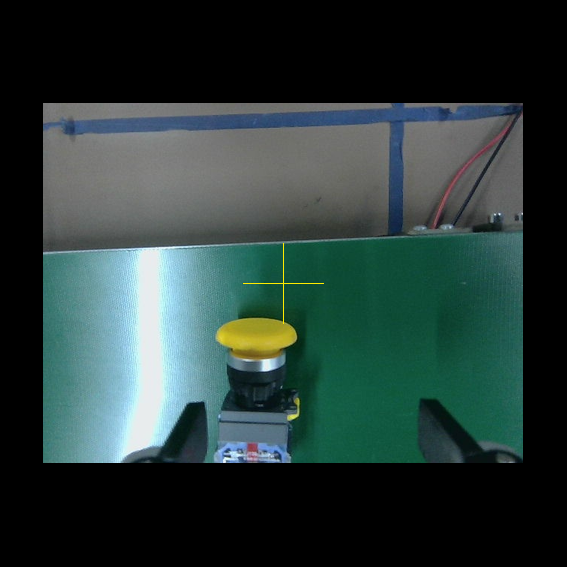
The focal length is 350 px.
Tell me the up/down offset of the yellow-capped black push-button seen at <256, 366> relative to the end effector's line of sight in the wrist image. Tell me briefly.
That's 1.7 centimeters up, gripper frame.
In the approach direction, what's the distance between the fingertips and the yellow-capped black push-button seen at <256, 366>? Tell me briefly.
Still 0.8 centimeters.
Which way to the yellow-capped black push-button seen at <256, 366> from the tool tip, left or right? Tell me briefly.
Hmm, left.
